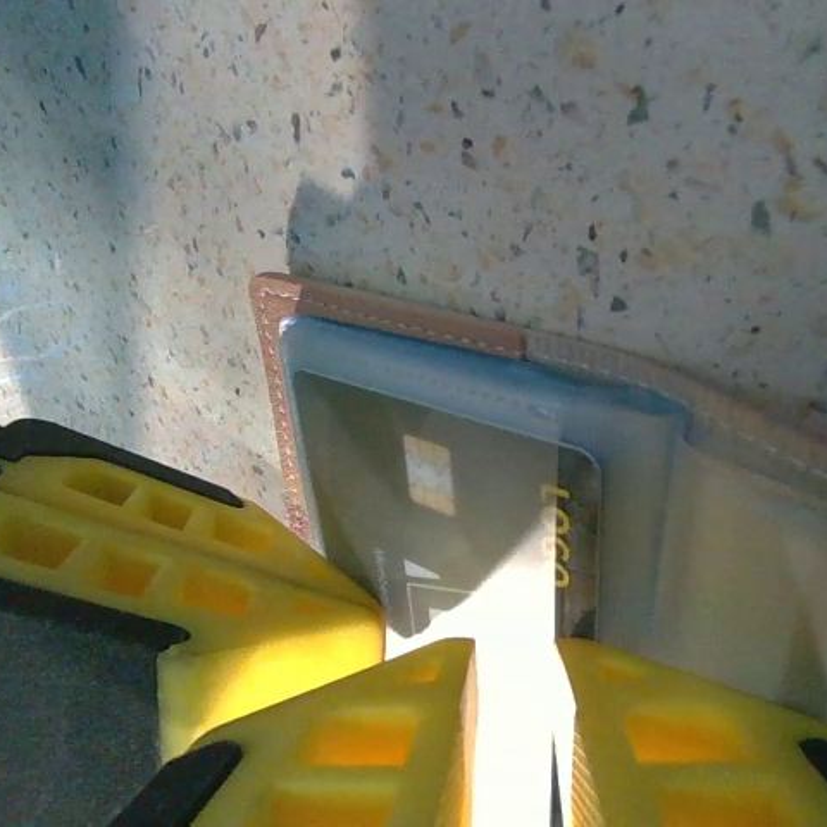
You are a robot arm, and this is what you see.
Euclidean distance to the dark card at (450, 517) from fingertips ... 0.023 m
